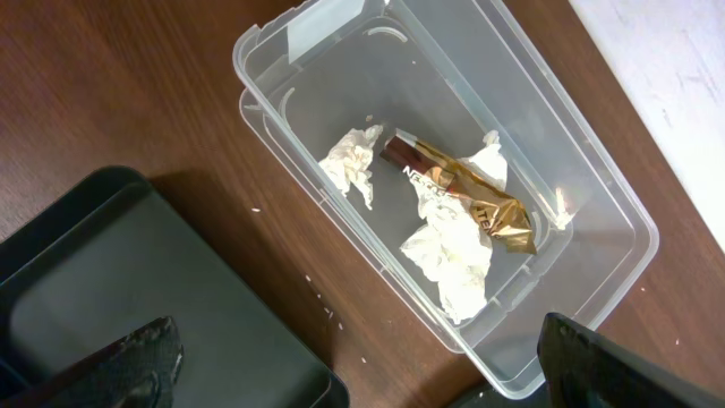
Prompt: I'd like the distance from the camera to the point at x=240, y=207.
(A) 59 cm
(B) 33 cm
Response: (B) 33 cm

Prompt: Depth comparison between the point at x=204, y=389 and the point at x=667, y=338: which is farther?
(A) the point at x=667, y=338
(B) the point at x=204, y=389
Response: (A) the point at x=667, y=338

Prompt: Check whether the distance from the camera to the point at x=613, y=277 is below 10 cm.
(A) Yes
(B) No
Response: (B) No

Prompt: How far back from the lens is the point at x=297, y=322?
(A) 33 cm
(B) 4 cm
(C) 16 cm
(D) 8 cm
Response: (A) 33 cm

Prompt: Tell me how far into the scene the point at x=60, y=67 sits, measured from the camera.
(A) 3 cm
(B) 14 cm
(C) 7 cm
(D) 30 cm
Response: (D) 30 cm

Prompt: Estimate how far from the lens the point at x=107, y=75 is.
(A) 55 cm
(B) 30 cm
Response: (B) 30 cm

